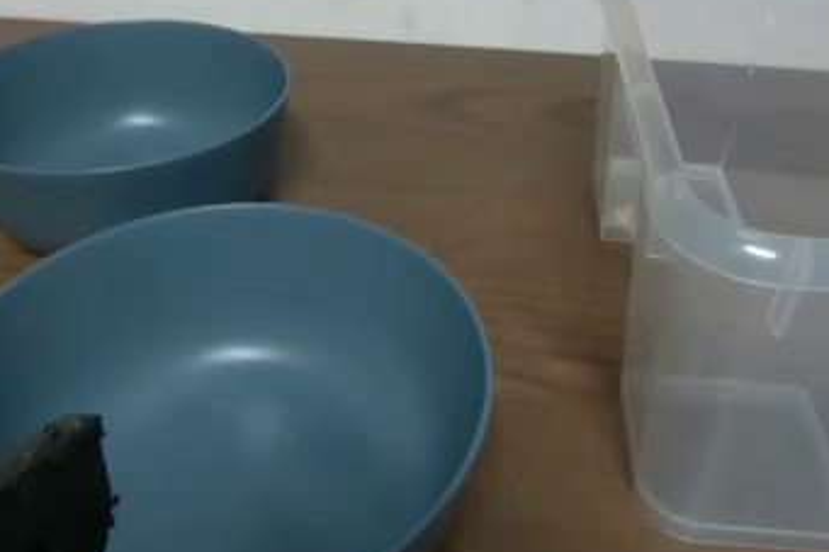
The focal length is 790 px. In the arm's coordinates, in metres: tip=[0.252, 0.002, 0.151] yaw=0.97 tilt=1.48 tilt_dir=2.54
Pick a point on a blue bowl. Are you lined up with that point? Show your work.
Blue bowl: at (105, 125)
Going straight down, the gripper lands: below the picture
Error right in the picture ≈ -0.202 m
Error up in the picture ≈ 0.343 m
Picture right, in the arm's axes = (cos(yaw), sin(yaw)) = (cos(0.97), sin(0.97)) = (0.565, 0.825)
Picture up, in the arm's axes = (-sin(yaw), cos(yaw)) = (-0.825, 0.565)
Move = error right · picture right + error up · picture up = -0.202 · (0.565, 0.825) + 0.343 · (-0.825, 0.565) = (-0.397, 0.027) m
New position = tip + move = (0.252, 0.002) + (-0.397, 0.027) = (-0.145, 0.029) m
Distance to move = √((-0.397)² + 0.027²) = 0.398 m
Lined up (within 0.02 m)? 0.398 ≥ 0.02, so no
